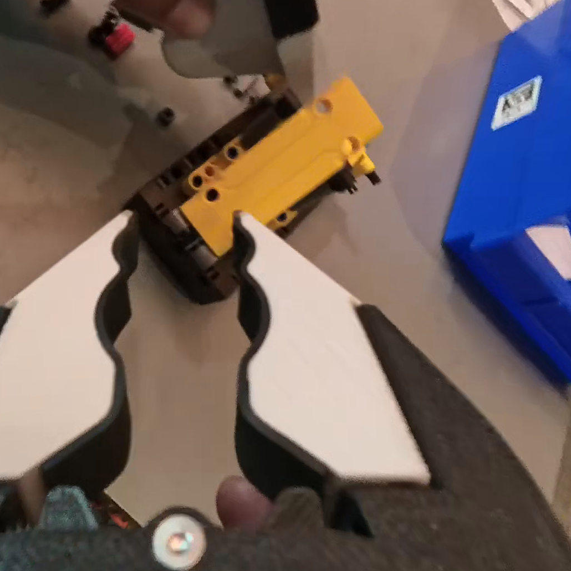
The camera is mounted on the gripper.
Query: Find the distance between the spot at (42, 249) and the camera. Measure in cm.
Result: Roughly 15.9 cm.
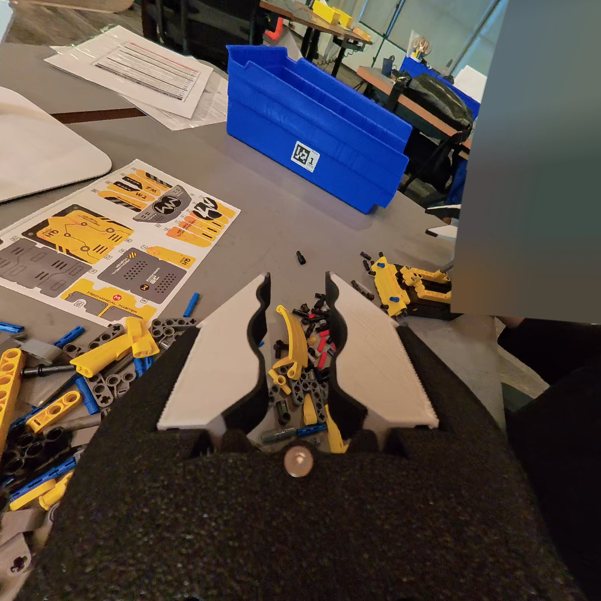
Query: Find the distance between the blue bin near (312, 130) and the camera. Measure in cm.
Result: Roughly 35.9 cm.
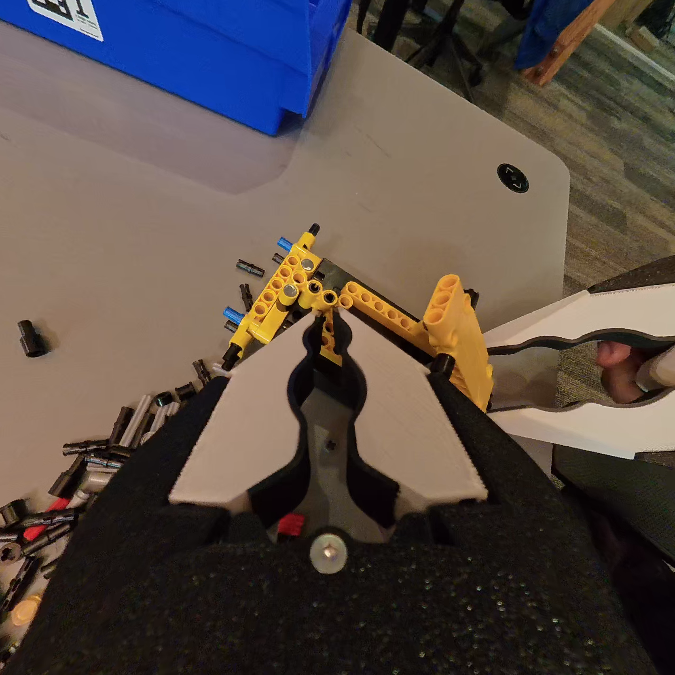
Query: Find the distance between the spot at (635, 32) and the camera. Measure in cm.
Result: Roughly 300.5 cm.
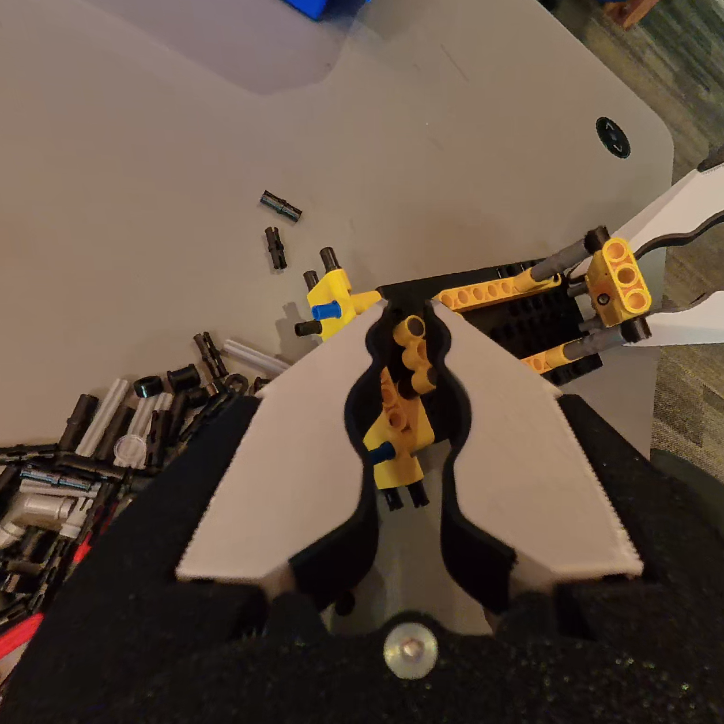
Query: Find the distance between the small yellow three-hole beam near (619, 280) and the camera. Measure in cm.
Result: Roughly 13.5 cm.
